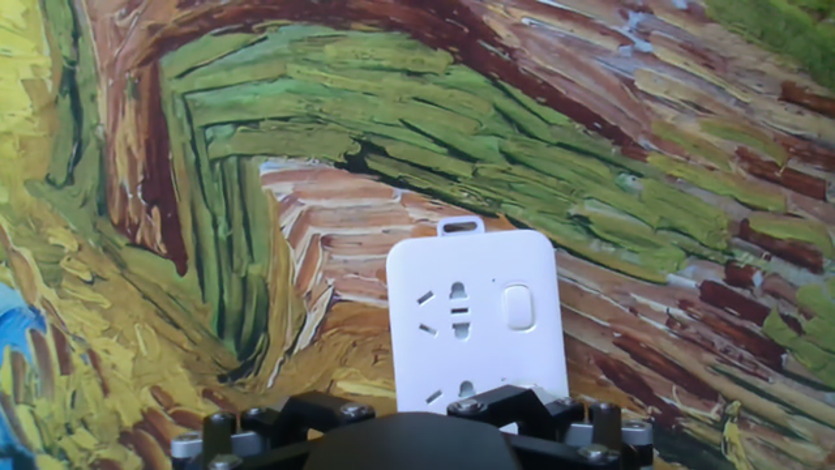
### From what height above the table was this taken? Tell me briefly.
The camera is at 274 mm.

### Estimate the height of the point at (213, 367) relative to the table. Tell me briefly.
Its height is 0 mm.

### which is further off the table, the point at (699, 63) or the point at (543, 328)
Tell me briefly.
The point at (543, 328) is higher.

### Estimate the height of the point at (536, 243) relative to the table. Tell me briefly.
It's 29 mm up.

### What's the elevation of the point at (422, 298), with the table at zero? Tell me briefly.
It's 30 mm up.

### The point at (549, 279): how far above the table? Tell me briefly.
Its height is 29 mm.

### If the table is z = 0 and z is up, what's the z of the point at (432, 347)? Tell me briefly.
Its height is 31 mm.

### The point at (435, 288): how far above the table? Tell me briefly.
It's 30 mm up.

